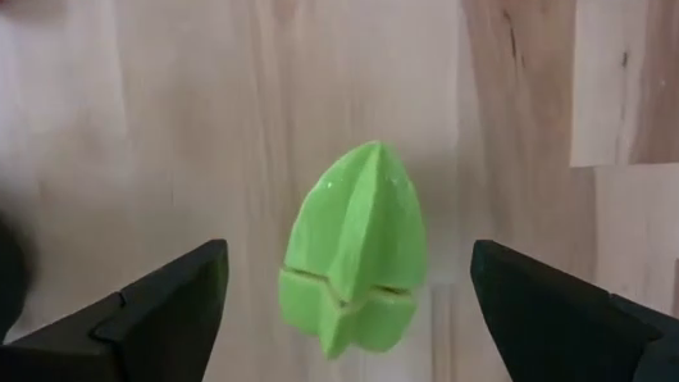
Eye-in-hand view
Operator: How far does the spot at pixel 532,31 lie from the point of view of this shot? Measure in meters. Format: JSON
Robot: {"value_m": 0.16}
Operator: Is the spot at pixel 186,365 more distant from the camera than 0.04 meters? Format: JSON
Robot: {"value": true}
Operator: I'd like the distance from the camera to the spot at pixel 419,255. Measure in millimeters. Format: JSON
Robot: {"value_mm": 145}
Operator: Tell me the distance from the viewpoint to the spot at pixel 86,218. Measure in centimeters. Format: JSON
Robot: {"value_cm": 18}
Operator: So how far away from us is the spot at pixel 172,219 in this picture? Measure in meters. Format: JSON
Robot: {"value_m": 0.18}
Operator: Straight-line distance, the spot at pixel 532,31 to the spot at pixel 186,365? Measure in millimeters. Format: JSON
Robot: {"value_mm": 165}
